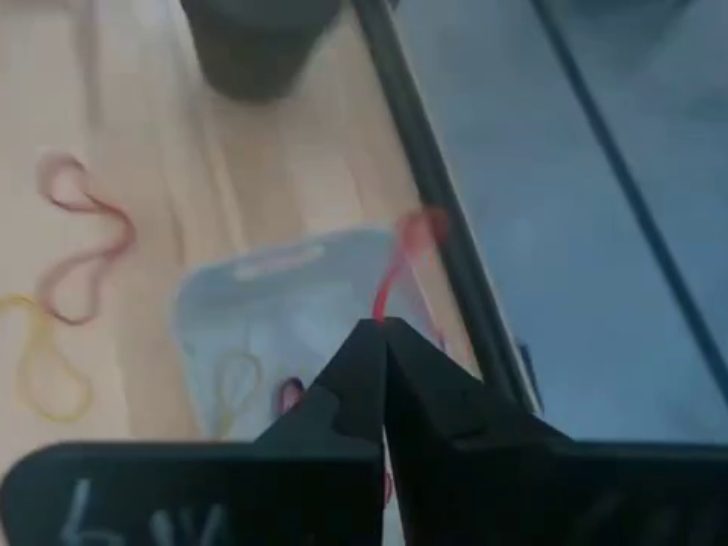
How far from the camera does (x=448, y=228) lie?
1.332 ft

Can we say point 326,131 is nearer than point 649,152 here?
Yes

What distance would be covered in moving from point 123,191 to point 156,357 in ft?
0.394

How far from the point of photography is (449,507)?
6.2 centimetres

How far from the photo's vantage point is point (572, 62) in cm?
190.3

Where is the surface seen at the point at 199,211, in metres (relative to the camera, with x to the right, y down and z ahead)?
(-0.118, -0.044, 0.345)

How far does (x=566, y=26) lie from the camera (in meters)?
1.968

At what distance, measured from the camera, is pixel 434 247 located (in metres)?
0.397

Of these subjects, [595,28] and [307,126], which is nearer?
[307,126]

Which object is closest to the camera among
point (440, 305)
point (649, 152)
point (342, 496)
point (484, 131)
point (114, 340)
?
point (342, 496)

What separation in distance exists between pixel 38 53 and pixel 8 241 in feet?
0.498

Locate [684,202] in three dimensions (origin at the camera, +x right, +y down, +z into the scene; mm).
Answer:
(1129, -249, 1819)

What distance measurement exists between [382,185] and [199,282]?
194mm

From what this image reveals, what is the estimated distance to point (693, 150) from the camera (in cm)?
193.3

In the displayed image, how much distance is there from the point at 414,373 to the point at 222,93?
0.363 metres

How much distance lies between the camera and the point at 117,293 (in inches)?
12.18

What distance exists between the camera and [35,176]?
0.317 metres

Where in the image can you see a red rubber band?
[405,261]

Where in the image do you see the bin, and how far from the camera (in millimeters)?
(281, 328), 332 millimeters
